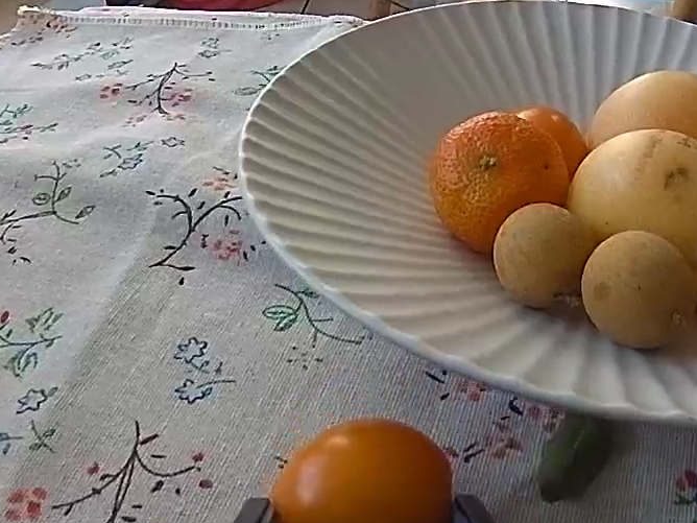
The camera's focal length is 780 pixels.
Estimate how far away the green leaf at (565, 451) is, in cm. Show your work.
True size ≈ 1.5 cm
Edge pixels: (546, 437), (598, 475)
Size in the image = √((598 − 546)² + (475 − 437)²) = 64 px
Distance = focal length × true size / size in the image = 780 × 1.5 / 64 = 18.3 cm
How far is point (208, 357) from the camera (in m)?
0.209
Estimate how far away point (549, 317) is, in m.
0.183
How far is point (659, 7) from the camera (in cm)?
98.9
